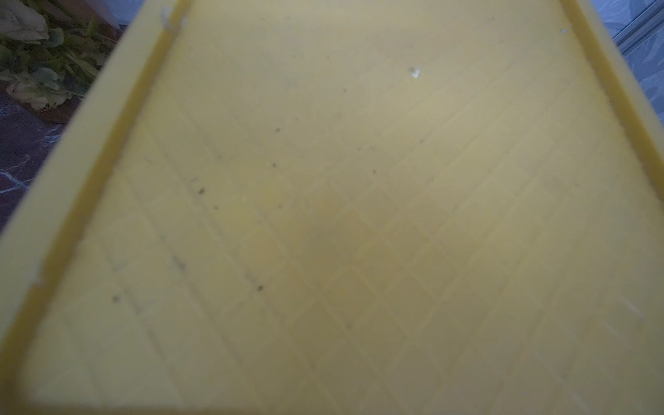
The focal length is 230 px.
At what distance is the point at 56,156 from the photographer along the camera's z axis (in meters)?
0.051

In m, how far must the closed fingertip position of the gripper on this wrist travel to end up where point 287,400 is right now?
0.053

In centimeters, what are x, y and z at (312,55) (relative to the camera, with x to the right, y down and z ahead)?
(-0.6, -4.4, 7.2)

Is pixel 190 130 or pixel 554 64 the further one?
pixel 554 64

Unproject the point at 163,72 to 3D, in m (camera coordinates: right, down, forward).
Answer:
(-0.047, -0.035, 0.065)

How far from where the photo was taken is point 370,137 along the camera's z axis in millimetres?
65

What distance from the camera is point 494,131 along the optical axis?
71 millimetres

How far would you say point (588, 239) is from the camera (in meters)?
0.062

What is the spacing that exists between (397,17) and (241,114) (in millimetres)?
65

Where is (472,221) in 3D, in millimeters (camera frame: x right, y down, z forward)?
(37, 4, 61)

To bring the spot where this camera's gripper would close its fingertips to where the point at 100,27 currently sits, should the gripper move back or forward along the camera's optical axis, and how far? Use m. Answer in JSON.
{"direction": "forward", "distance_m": 0.181}

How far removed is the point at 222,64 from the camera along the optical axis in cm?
6.8

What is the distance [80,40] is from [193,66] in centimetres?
33.8

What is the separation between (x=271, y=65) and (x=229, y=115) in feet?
0.066

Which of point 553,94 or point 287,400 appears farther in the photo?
point 553,94

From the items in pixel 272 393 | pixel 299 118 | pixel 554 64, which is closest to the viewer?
pixel 272 393

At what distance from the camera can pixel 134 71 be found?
0.200ft

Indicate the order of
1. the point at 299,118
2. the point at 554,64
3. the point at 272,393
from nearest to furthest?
the point at 272,393, the point at 299,118, the point at 554,64

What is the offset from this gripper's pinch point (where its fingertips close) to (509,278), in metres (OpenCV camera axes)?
(0.044, -0.034, -0.038)

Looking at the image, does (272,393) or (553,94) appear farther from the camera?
(553,94)

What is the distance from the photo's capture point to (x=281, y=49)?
72 mm

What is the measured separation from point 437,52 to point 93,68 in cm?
39.7

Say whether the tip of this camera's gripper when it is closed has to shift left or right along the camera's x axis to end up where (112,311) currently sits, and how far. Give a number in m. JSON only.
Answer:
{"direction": "left", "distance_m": 0.042}

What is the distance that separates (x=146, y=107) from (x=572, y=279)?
0.117 meters

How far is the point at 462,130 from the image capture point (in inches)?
2.73

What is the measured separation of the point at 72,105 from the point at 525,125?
45.0cm

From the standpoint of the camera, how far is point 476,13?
9.0cm
